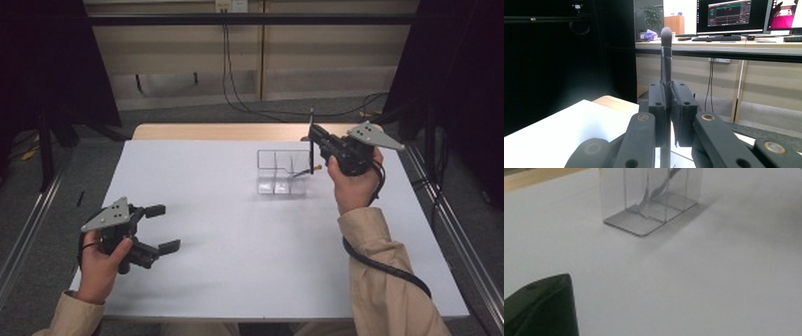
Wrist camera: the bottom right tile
Straight-line distance, the point at column 563, row 186 to the box at column 649, row 170: 183 mm.
From the viewpoint, the point at column 773, row 198 is farther than the point at column 704, row 282 by approximately 178 mm.
Depth comparison of the box at column 649, row 170 and the point at column 609, row 220: the farther is the point at column 609, row 220.
A straight line from the point at column 731, row 215 to the point at column 704, row 282 would be 151 mm long.
The estimated distance from the point at column 773, row 198 to the point at column 609, row 220 is 250 mm.
